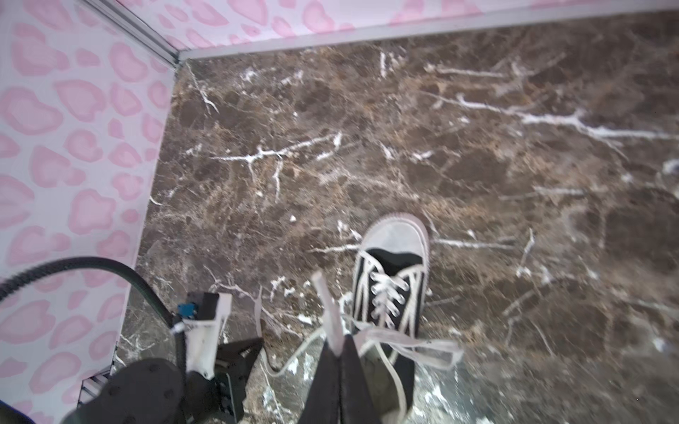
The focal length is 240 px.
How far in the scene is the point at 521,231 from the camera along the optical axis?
0.289 m

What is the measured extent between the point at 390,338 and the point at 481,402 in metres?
0.143

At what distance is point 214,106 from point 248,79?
9.0 cm

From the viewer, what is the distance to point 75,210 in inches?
18.97

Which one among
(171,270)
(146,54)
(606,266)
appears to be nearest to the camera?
(606,266)

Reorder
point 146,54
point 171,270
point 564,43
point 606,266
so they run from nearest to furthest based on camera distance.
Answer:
point 606,266
point 564,43
point 171,270
point 146,54

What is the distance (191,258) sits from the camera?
1.524ft

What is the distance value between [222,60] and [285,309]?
0.491 m

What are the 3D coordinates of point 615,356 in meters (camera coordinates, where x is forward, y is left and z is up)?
(0.249, -0.291, -0.141)

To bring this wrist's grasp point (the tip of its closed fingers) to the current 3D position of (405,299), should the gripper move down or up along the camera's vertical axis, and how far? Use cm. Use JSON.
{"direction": "down", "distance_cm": 4.5}

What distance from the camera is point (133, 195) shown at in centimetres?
57.0

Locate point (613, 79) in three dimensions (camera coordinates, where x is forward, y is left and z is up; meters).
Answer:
(0.276, -0.320, 0.146)

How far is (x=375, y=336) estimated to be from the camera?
264mm

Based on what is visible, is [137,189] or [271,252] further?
[137,189]

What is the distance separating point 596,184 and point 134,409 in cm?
49.0

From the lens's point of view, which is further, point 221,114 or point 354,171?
point 221,114

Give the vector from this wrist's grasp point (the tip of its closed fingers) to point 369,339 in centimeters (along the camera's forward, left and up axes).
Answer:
(16.9, -3.6, -8.1)

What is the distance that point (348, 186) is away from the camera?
0.372 m

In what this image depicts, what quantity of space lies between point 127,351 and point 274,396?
360 millimetres

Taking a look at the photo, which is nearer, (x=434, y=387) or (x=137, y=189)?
(x=434, y=387)

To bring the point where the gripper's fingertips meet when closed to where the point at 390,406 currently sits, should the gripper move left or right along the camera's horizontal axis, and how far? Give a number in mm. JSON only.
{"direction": "right", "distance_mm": 57}

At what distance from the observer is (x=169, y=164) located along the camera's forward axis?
51.7 cm

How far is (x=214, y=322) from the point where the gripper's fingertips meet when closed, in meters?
0.259

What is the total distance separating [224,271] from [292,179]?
203 mm

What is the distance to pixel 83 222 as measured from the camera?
496mm

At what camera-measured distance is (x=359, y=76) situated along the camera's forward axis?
389 millimetres

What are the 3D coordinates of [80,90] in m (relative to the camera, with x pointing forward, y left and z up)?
(0.463, 0.503, 0.225)
